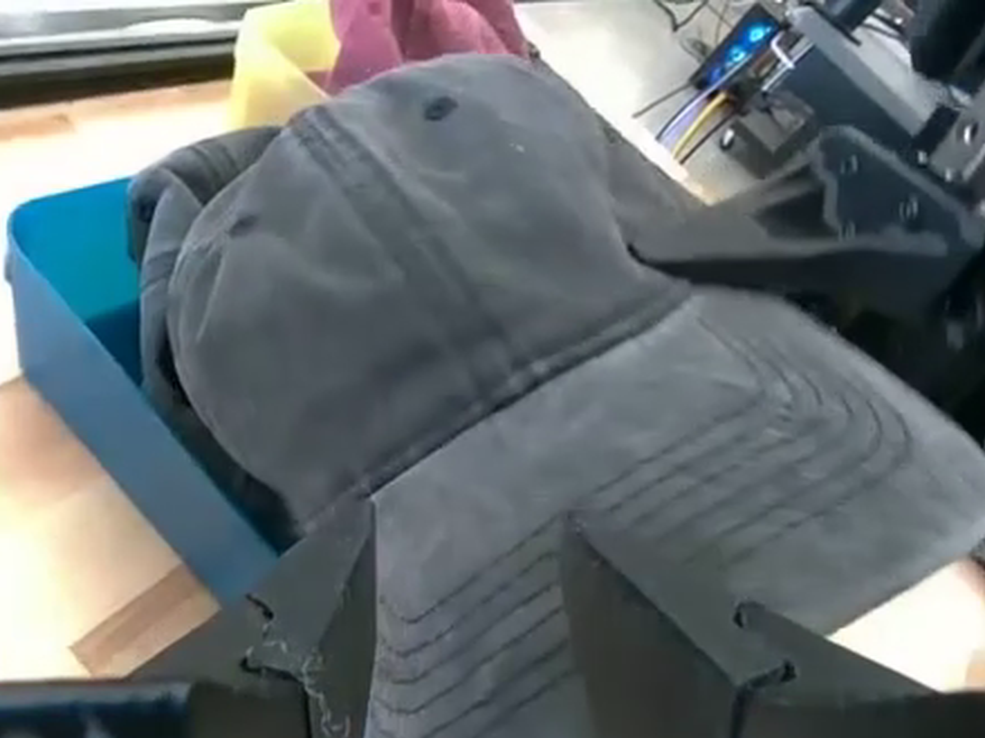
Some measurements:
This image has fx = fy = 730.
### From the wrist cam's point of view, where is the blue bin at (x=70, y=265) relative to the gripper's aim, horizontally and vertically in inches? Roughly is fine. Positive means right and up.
[-5, +1]

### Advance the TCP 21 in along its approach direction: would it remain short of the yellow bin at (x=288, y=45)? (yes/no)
No.

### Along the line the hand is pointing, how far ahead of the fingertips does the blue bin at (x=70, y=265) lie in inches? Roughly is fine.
7

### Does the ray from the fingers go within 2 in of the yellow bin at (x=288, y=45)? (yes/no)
No.

